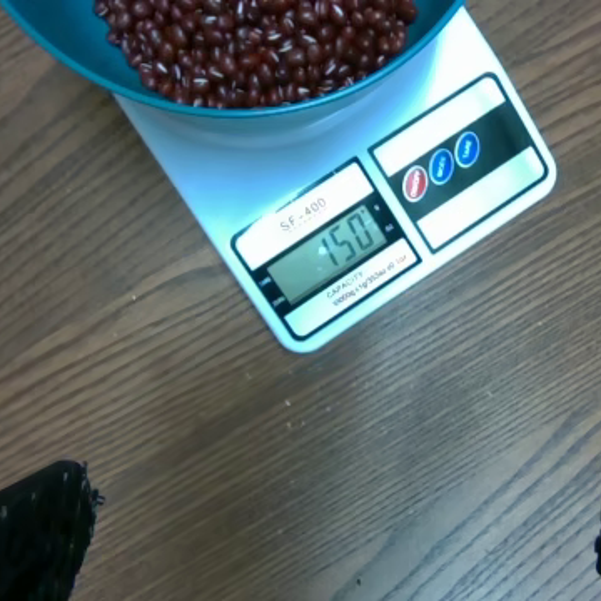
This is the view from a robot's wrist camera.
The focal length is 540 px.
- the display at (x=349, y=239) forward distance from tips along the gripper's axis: 16.4 centimeters
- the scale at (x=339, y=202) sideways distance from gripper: left by 0.8 centimeters
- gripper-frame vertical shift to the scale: up by 0.5 centimeters
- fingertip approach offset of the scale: 16.7 centimeters
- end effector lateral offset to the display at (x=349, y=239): left by 0.3 centimeters
